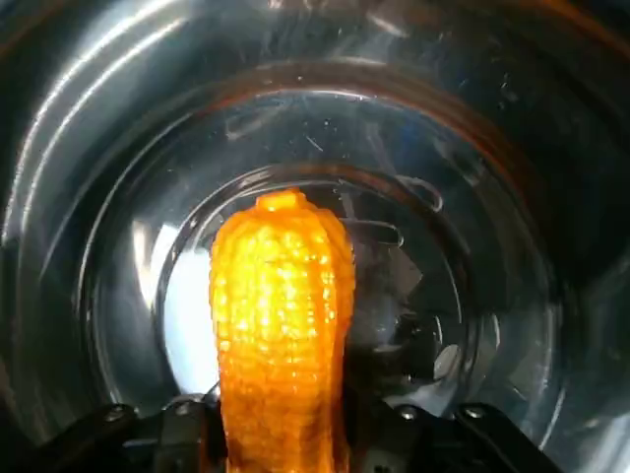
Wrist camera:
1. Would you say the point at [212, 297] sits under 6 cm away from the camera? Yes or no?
No
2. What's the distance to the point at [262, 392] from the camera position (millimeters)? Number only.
103
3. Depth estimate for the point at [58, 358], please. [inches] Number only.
5.9
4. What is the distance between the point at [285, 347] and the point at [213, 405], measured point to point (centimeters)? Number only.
3.2
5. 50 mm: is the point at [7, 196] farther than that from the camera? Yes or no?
Yes
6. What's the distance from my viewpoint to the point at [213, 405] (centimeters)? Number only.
11.1
